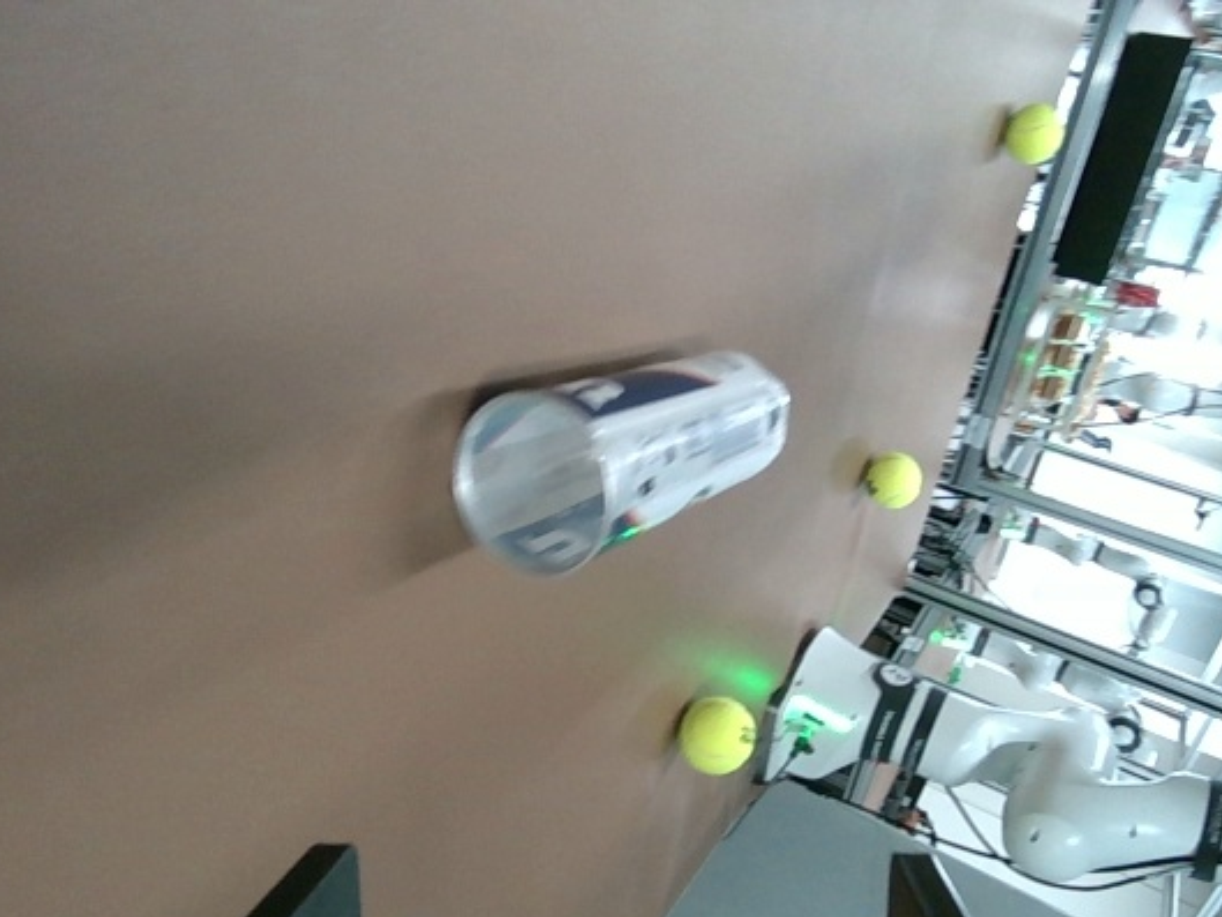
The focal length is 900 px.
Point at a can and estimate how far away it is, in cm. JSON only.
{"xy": [548, 451], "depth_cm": 36.3}
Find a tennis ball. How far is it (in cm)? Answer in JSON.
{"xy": [892, 474], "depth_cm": 107.7}
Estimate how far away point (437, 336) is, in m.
0.333
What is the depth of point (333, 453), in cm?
30.9
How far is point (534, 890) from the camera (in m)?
0.617
